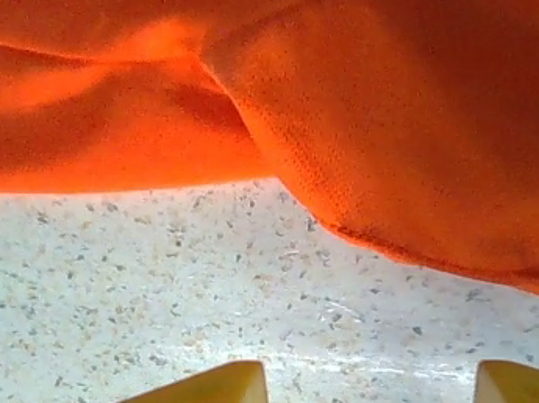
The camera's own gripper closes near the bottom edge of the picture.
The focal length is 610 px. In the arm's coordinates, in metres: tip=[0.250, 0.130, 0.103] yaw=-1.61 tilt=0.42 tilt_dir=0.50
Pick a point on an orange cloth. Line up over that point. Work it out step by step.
Orange cloth: at (513, 22)
Spot straight below the gripper: (437, 255)
Error right in the image ≈ 0.020 m
Error up in the image ≈ 0.066 m
Image right, in the arm's axes = (cos(yaw), sin(yaw)) = (cos(-1.61), sin(-1.61)) = (-0.039, -0.999)
Image up, in the arm's axes = (-sin(yaw), cos(yaw)) = (0.999, -0.039)
Move = error right · image right + error up · image up = 0.020 · (-0.039, -0.999) + 0.066 · (0.999, -0.039) = (0.065, -0.023) m
New position = tip + move = (0.250, 0.130) + (0.065, -0.023) = (0.315, 0.107) m
Length of the move = √(0.065² + (-0.023)²) = 0.069 m
Lined up to begin with (within 0.02 m)? 0.069 ≥ 0.02, so no
